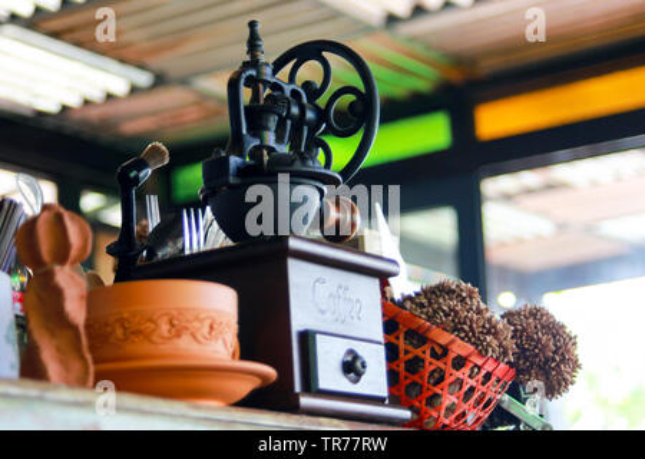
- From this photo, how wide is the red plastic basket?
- Roughly 0.11 m
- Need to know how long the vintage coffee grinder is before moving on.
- Roughly 0.29 m
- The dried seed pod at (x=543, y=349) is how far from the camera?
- Roughly 1.51 m
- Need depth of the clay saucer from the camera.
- Roughly 1.16 m
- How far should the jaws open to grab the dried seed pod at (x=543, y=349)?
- Roughly 0.06 m
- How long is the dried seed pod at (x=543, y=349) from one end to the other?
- Roughly 0.08 m
